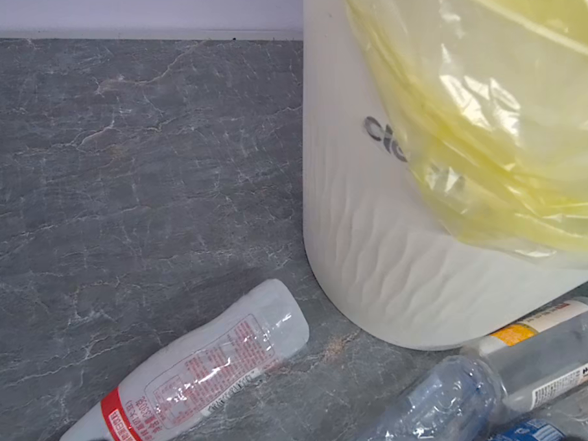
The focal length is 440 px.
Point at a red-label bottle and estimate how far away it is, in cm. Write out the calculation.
Position in the image: (208, 368)
Edges: (137, 367), (184, 432)
Size in pixels = √((184 − 137)² + (432 − 367)²) = 80 px
True size ≈ 5.3 cm
Depth = focal length × true size ÷ size in pixels = 440 × 5.3 ÷ 80 = 29.1 cm
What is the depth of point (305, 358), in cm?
36.4
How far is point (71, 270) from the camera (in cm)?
37.8
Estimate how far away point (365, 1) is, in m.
0.137
